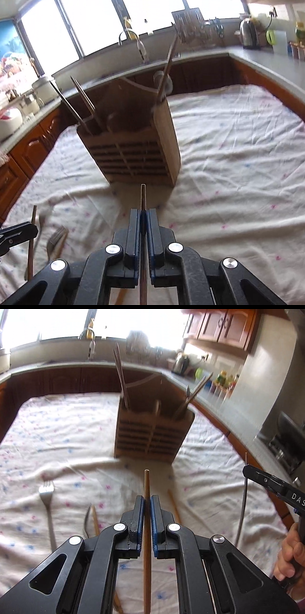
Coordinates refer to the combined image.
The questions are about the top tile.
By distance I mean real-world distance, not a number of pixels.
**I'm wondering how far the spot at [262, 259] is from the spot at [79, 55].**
~2.34 m

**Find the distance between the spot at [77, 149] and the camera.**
~0.54 m

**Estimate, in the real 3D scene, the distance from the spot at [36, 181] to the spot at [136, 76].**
~1.03 m

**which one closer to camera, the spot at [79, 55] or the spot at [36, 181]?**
the spot at [36, 181]

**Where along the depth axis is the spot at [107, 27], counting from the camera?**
~1.61 m

